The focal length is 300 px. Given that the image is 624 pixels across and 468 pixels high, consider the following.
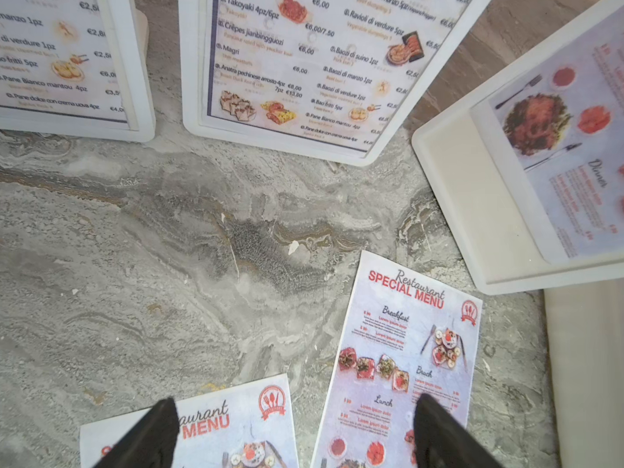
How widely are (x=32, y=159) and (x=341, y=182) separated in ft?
0.77

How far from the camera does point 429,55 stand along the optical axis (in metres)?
0.20

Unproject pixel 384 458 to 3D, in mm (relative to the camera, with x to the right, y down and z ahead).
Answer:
(58, 171, 240)

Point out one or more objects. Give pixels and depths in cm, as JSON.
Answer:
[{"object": "new menu", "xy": [611, 130], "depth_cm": 20.2}, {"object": "tabletop", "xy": [85, 267], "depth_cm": 19.4}]

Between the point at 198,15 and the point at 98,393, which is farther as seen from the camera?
the point at 98,393

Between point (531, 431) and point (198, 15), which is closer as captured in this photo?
point (198, 15)

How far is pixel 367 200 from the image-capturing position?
27.8 centimetres

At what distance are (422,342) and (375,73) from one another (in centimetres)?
21.2

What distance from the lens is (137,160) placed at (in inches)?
8.57

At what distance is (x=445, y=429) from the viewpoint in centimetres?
7.7

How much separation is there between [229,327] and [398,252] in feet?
0.53

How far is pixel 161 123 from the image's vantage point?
228mm

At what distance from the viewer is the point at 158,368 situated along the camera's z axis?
0.20m

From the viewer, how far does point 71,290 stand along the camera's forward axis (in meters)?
0.19

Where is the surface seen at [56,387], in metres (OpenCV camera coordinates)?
(-0.164, 0.092, 0.177)

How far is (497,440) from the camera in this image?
10.96 inches

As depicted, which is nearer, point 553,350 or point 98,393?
point 98,393

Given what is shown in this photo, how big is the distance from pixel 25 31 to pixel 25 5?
0.045 feet
